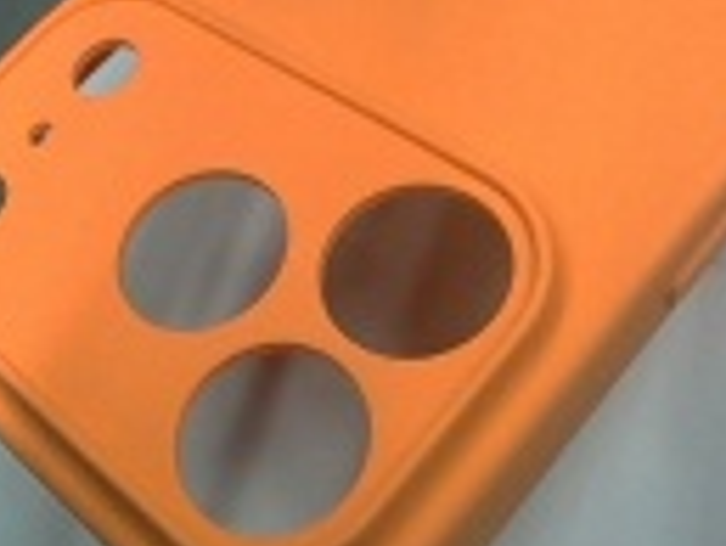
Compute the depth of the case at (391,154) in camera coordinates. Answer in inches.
I'd estimate 4.7 inches.
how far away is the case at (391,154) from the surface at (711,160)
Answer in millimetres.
I get 29 millimetres.
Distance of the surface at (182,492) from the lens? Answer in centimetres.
10.5 centimetres.
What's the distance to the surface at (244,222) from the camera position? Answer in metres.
Somewhere near 0.183 metres.
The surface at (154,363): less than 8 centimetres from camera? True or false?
false
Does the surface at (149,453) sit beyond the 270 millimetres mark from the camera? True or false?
false
